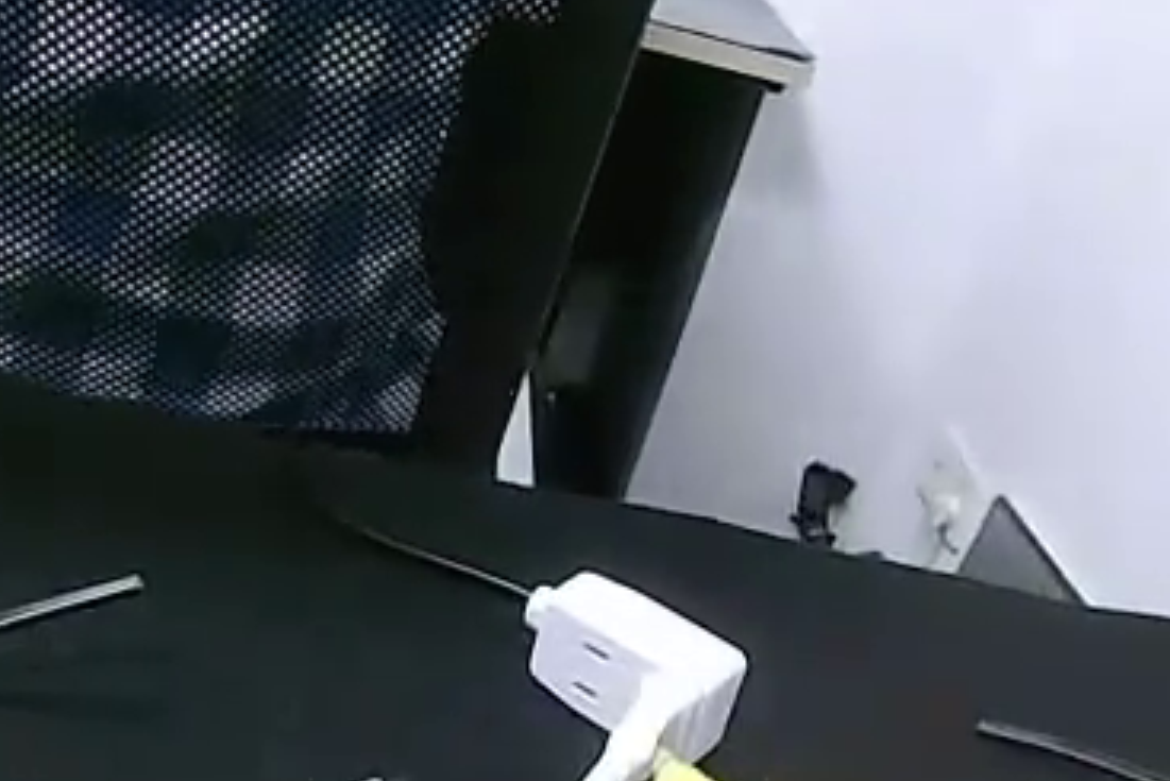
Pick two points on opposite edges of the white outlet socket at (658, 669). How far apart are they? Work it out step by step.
True span ≈ 4.2 cm
Edges: (565, 703), (730, 644)
Apparent span = √((730 - 565)² + (703 - 644)²) = 175 px
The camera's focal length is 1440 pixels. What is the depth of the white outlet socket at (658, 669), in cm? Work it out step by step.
Depth = focal length × true span / apparent span = 1440 × 4.2 / 175 = 34.6 cm
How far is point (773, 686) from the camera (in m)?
0.38
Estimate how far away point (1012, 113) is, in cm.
153.2
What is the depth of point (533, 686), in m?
0.35
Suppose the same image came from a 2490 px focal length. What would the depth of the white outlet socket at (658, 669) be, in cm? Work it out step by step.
Depth = focal length × true span / apparent span = 2490 × 4.2 / 175 = 59.8 cm
